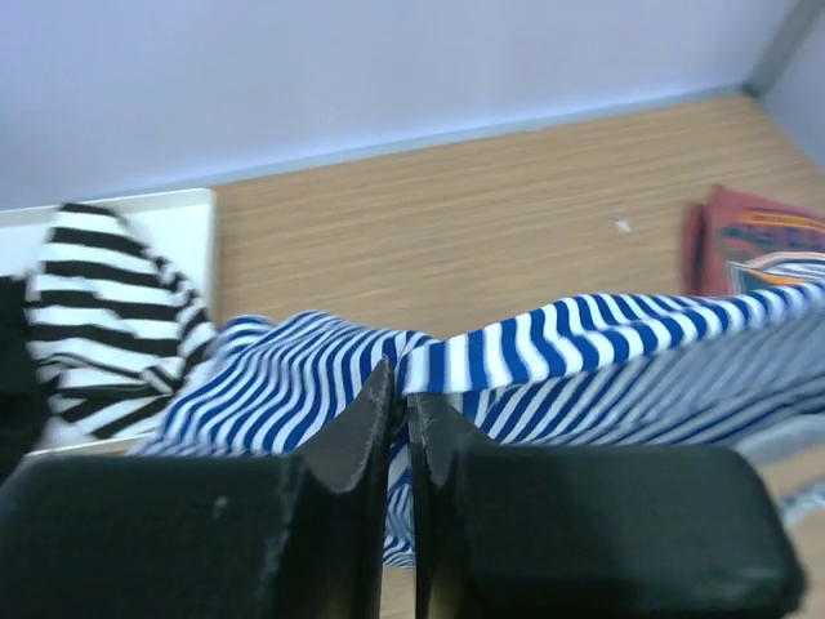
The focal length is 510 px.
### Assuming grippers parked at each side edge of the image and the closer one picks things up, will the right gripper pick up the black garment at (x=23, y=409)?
no

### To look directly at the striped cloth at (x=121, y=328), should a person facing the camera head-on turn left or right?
right

